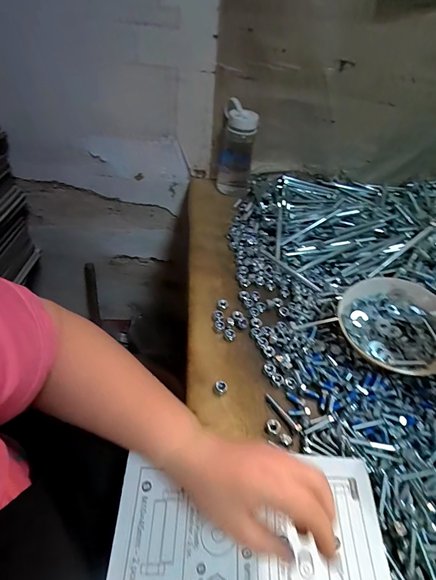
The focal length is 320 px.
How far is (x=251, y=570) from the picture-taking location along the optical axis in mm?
271

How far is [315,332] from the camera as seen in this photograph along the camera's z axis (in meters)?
0.470

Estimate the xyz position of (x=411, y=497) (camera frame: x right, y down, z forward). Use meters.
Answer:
(0.199, 0.213, 0.331)

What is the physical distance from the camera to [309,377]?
426 mm

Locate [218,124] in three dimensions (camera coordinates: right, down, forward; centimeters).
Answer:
(0.1, -36.3, 70.4)

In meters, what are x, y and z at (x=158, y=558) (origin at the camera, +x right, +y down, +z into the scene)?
(-0.050, 0.225, 0.270)

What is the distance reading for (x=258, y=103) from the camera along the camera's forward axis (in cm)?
71.1

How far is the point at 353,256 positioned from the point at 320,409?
1.000 feet

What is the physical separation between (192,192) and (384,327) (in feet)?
1.773

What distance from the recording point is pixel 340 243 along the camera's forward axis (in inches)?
23.70

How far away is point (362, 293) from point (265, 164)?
1.488 feet

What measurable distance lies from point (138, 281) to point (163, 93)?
1.766 ft

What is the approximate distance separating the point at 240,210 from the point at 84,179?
0.395 metres

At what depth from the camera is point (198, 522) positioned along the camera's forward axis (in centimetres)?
28.8

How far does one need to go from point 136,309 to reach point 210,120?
2.119 ft

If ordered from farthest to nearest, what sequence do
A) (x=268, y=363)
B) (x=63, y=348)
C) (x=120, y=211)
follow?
(x=120, y=211) → (x=268, y=363) → (x=63, y=348)

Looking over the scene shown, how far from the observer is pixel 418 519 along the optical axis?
31.5cm

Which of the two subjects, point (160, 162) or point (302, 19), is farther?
point (160, 162)

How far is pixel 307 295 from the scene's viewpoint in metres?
0.532

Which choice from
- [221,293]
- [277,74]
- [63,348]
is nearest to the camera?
[63,348]

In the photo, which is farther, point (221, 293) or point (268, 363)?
point (221, 293)

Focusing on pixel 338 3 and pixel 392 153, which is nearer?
pixel 338 3

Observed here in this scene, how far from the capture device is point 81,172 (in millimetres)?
789
